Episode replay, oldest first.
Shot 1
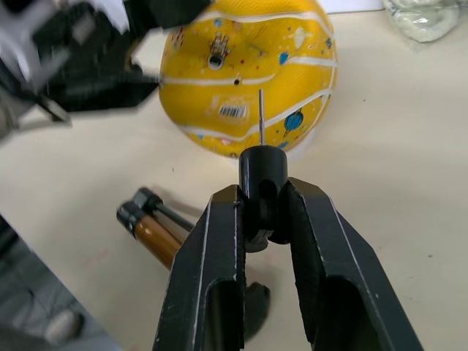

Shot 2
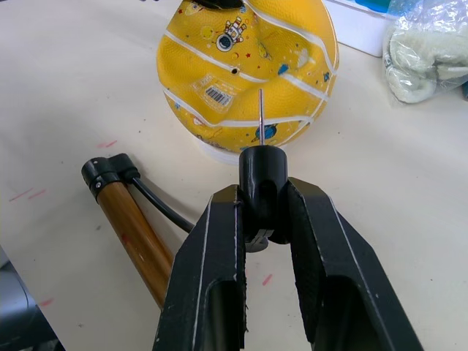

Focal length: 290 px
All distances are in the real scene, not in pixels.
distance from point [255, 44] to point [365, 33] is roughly 26.6 cm
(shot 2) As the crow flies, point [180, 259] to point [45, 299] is 21.8 cm.
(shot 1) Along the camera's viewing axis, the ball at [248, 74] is 27.0 cm out.
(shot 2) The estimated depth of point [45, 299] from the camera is 21.9 cm.
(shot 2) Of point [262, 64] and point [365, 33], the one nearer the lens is point [262, 64].
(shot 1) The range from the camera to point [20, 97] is 20.1 cm.
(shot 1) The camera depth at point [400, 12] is 34.5 cm.
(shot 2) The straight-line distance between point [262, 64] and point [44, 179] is 24.3 cm.
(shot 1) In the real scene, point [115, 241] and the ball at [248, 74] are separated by 22.4 cm, point to point.
